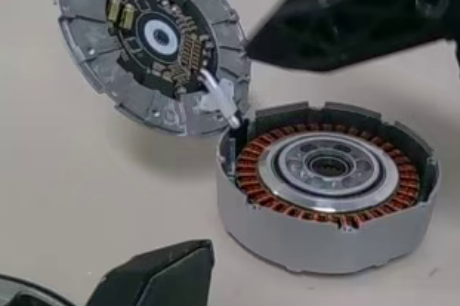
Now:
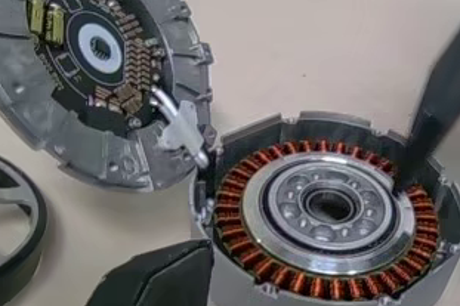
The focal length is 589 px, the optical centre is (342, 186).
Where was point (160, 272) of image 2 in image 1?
on the gripper
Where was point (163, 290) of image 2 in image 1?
on the gripper
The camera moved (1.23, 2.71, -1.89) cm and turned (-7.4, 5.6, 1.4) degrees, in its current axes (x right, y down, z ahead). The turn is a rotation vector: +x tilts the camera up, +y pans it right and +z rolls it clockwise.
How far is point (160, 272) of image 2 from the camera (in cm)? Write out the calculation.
Match in image 1: it moves with the camera, so can't triangulate
Depth by eye ≈ 8.0 cm
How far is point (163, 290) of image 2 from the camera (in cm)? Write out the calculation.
Match in image 1: it moves with the camera, so can't triangulate
Depth by eye ≈ 7.9 cm
